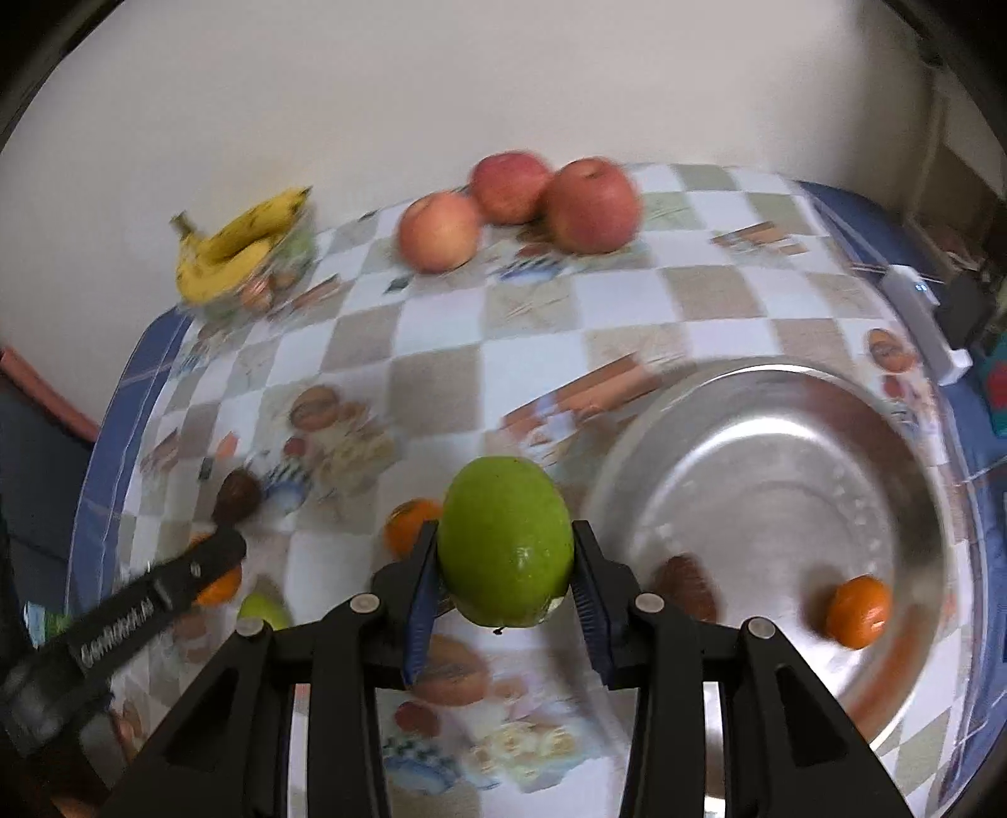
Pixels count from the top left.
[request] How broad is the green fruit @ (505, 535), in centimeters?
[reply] 3.6 cm
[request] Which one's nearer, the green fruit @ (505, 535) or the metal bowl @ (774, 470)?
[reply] the green fruit
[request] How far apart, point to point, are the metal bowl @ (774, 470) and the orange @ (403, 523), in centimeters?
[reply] 20.1 cm
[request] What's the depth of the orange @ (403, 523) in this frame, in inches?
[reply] 7.0 in
